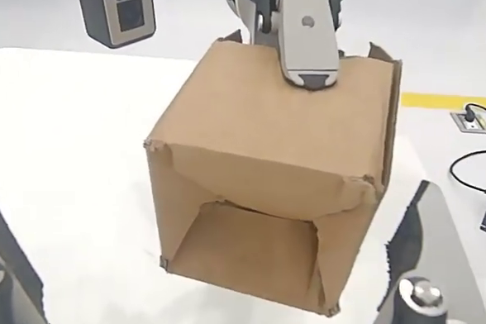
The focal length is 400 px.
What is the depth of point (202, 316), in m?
0.319
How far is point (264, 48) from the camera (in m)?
0.172
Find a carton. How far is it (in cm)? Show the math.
Pixel: (269, 177)
Opposite edges: (154, 128), (384, 190)
Size in pixels = √((384 − 154)² + (190 − 128)²) = 238 px
Real size ≈ 7.6 cm
Distance from the camera = focal length × real size ÷ size in pixels = 400 × 7.6 ÷ 238 = 12.8 cm
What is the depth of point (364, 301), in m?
0.338
